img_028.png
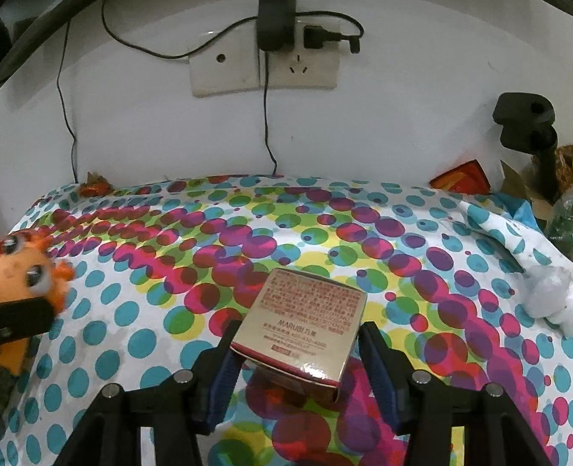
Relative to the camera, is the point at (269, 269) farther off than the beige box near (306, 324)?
yes

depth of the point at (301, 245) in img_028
0.222 metres

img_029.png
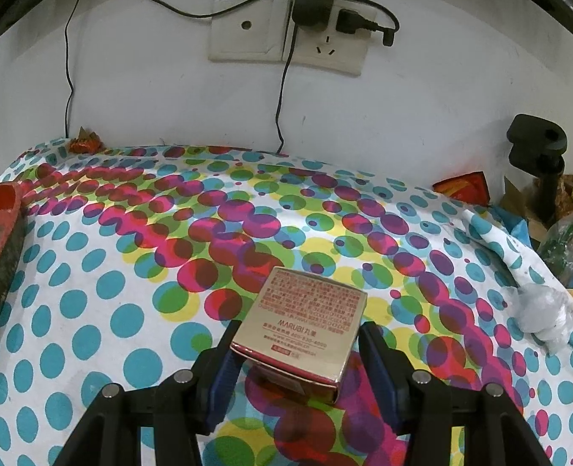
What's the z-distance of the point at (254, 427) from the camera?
0.097 metres

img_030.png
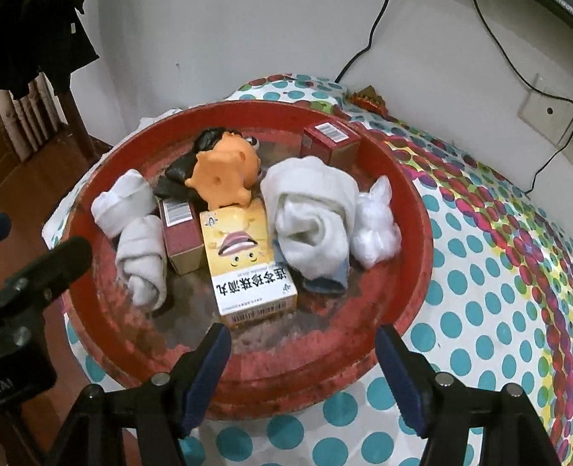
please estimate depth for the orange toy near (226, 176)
0.186 metres

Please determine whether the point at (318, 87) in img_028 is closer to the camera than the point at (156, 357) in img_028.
no

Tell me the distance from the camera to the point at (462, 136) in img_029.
0.251 metres

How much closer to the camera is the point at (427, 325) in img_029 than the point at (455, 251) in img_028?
0.055 metres

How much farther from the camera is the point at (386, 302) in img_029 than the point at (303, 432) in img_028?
0.059 metres

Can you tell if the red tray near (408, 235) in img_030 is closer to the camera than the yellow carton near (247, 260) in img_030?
no

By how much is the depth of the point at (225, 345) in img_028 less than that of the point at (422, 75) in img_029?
0.126 metres

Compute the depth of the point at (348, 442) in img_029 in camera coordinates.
0.093 metres

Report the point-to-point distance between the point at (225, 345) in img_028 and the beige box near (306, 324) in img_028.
0.033 metres

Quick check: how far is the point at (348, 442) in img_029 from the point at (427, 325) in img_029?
0.094 metres

